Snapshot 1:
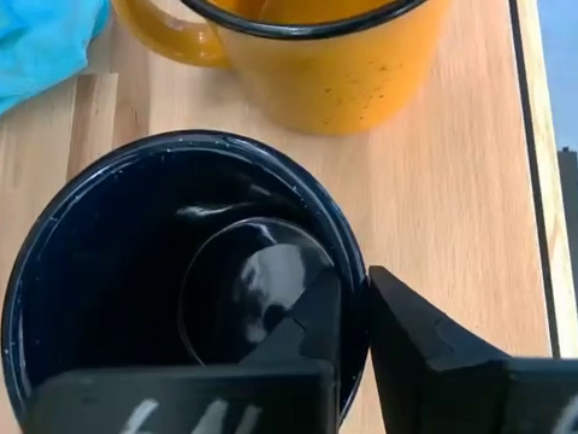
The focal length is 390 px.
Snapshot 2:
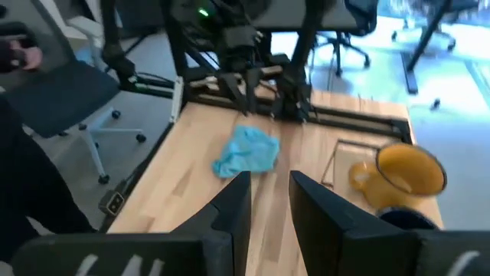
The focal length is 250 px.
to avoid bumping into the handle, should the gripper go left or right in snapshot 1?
right

